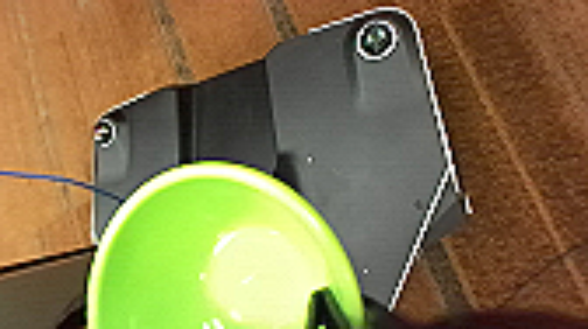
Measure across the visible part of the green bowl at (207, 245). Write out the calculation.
Actual span ~ 11.2 cm
Opposite edges: (99, 245), (341, 245)
Span in pixels = 341 - 99 = 242 px
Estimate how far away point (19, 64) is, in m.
1.20
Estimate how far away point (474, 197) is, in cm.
62.8
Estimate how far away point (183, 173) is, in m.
0.15
